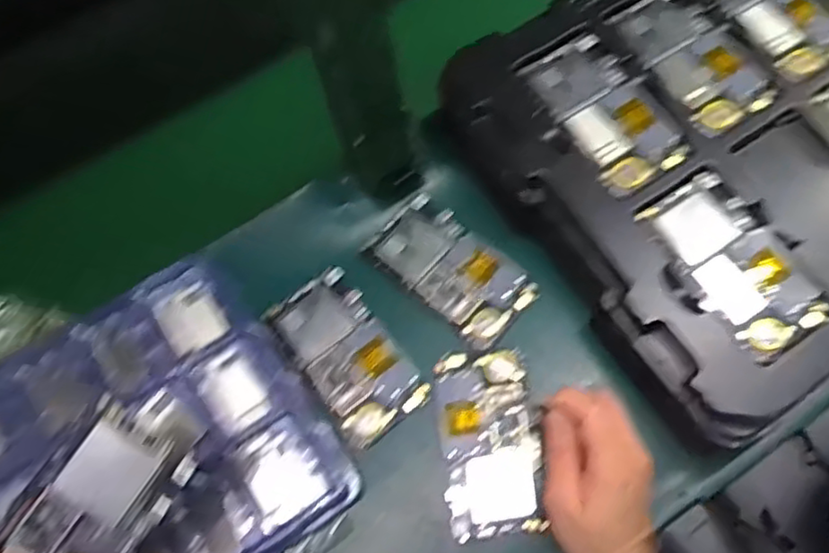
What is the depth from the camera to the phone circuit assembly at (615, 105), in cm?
49.0
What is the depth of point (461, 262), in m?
0.514
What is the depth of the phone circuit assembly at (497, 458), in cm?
48.1
